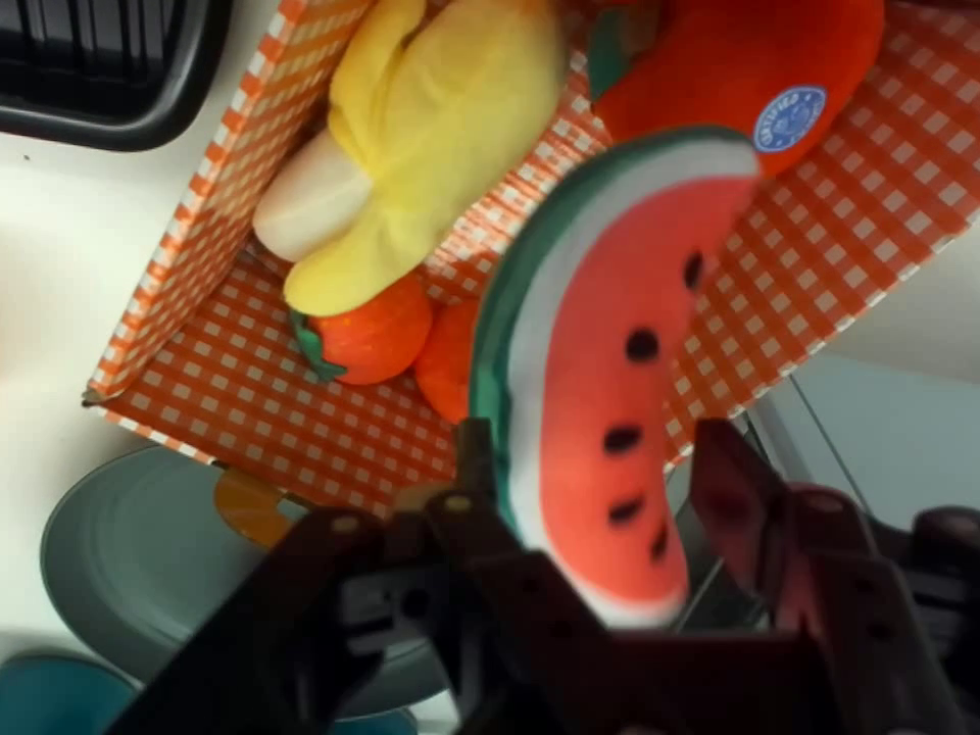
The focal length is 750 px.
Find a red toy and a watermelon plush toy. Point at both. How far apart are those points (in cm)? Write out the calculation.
Red toy: at (745, 61), depth ≈ 19.8 cm
Watermelon plush toy: at (614, 377), depth ≈ 16.3 cm
Difference across the image ≈ 9.3 cm
Depth difference = 19.8 - 16.3 = 3.5 cm
Total distance = sqrt(difference across the image^2 + depth difference^2) = sqrt(9.3^2 + 3.5^2) = 9.9 cm
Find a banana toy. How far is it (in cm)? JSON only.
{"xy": [450, 133], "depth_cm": 23.1}
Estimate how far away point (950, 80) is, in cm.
21.1
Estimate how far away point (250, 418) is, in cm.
27.7
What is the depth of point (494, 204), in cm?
29.7
